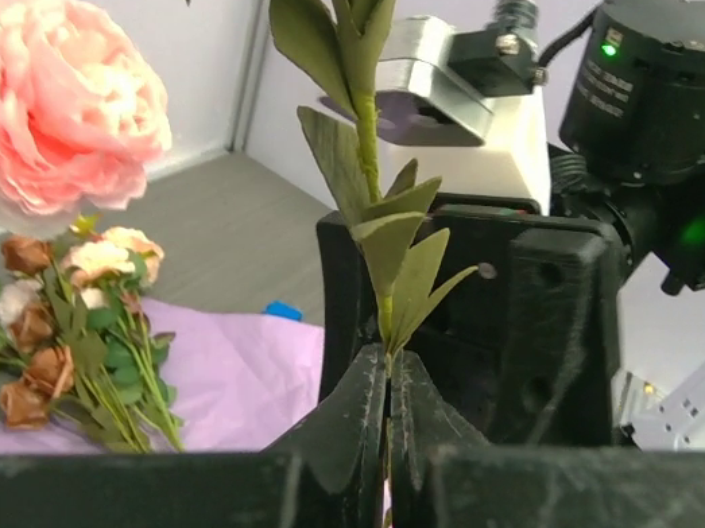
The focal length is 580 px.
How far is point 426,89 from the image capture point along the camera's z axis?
16.0cm

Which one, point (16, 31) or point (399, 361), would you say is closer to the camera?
point (399, 361)

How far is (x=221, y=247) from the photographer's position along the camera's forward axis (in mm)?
830

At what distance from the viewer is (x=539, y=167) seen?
18.6 cm

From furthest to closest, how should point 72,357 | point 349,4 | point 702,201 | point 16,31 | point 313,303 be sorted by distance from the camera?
1. point 313,303
2. point 72,357
3. point 702,201
4. point 16,31
5. point 349,4

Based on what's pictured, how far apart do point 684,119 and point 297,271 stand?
67.0 centimetres

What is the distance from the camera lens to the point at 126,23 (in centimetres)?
75.2

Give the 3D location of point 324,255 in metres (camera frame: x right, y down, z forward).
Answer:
(-0.010, -0.003, 0.212)

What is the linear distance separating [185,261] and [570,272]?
69.5 cm

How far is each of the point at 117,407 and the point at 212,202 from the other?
1.389 ft

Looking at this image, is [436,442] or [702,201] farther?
[702,201]

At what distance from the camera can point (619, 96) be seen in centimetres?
20.0

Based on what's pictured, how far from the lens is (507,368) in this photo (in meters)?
0.165

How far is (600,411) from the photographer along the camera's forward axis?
0.165 m

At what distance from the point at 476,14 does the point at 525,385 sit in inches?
28.79

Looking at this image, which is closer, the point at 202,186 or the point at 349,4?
the point at 349,4

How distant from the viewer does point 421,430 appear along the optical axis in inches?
3.40

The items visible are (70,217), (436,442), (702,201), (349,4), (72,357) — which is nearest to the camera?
(436,442)

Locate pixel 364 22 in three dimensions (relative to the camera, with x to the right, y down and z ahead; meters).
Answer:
(0.003, -0.046, 0.113)

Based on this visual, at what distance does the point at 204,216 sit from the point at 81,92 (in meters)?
0.703

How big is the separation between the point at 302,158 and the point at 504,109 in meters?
0.860

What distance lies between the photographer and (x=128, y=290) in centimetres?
63.9

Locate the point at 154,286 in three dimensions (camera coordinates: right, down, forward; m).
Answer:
(-0.242, 0.028, 0.734)
